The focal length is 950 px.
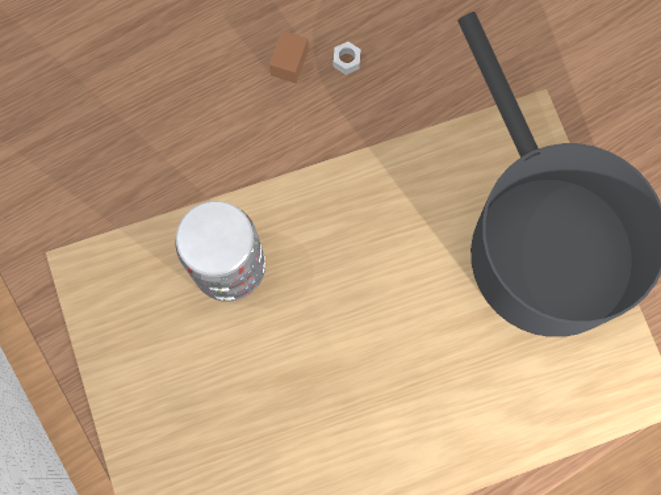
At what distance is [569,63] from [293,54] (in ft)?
1.13

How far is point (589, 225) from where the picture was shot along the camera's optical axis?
3.658 ft

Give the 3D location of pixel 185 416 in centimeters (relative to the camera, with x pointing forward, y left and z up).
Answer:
(107.0, 16.2, -19.0)

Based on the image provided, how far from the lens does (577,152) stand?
3.412 ft

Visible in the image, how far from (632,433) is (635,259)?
20.1 cm

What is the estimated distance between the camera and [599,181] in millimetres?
1090

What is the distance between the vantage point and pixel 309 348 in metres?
1.09

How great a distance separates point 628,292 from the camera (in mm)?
1074

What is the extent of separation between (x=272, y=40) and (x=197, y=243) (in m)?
0.33

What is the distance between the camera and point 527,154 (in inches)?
40.14

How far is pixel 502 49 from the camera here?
3.859ft

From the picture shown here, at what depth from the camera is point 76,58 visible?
1.18m

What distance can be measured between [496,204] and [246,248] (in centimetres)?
32.5

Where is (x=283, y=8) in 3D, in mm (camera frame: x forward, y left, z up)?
(1191, 59, 301)

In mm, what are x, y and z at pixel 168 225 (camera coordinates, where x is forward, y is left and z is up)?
(1123, 190, 26)

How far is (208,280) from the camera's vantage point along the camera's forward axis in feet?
3.23
